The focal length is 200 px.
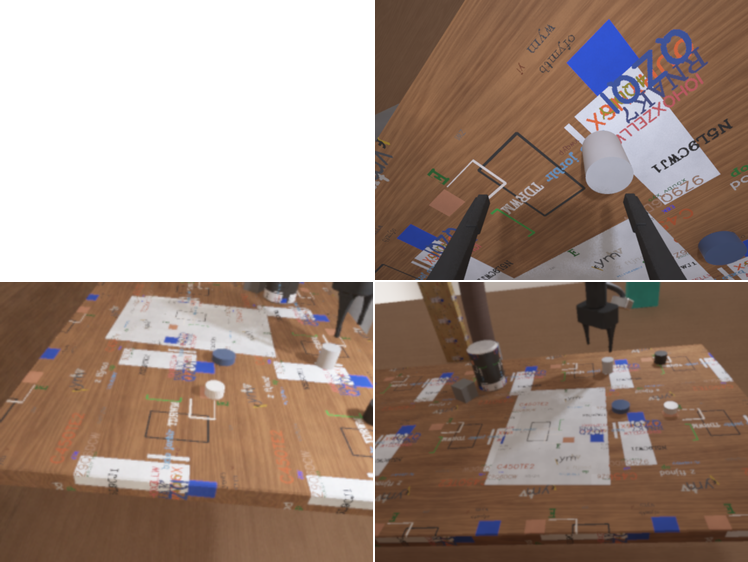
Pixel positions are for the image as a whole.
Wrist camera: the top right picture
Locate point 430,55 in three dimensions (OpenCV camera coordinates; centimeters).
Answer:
(-8.1, -5.3, 12.6)

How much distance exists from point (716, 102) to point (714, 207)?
10.5 centimetres

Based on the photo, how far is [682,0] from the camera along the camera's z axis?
109 millimetres

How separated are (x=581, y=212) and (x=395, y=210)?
0.18 m

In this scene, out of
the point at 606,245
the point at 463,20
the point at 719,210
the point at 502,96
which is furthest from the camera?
the point at 606,245

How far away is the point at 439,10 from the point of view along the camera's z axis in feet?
2.25

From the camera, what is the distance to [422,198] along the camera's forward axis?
0.609 ft

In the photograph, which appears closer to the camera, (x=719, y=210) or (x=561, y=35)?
(x=561, y=35)

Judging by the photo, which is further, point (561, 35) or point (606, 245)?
point (606, 245)

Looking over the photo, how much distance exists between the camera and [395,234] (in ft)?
0.70

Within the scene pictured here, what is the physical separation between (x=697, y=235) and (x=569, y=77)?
0.667 ft

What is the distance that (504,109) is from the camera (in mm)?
142

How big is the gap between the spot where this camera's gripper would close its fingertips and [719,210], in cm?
17.2

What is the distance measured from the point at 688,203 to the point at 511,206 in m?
0.16

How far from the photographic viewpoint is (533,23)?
11.6 centimetres

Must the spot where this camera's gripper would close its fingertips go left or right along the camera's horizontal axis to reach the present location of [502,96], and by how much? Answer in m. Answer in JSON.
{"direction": "left", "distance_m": 0.038}

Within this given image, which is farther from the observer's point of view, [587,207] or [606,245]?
[606,245]

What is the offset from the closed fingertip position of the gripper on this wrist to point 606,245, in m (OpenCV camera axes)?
(0.050, 0.082, 0.110)

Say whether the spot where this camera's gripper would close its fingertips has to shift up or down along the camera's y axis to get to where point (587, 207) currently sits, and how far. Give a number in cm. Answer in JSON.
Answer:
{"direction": "down", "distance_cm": 3.3}

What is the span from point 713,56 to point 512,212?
19.6 cm

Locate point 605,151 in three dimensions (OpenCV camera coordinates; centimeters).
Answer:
(2.7, 0.7, 12.5)

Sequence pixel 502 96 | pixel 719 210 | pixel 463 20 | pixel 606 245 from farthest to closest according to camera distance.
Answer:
pixel 606 245 > pixel 719 210 > pixel 502 96 > pixel 463 20

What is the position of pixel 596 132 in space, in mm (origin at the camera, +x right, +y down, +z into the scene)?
(25, -5, 147)

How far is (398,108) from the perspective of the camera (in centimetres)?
14.4

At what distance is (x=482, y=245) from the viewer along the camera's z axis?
21.9 cm

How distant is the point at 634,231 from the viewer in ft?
0.30
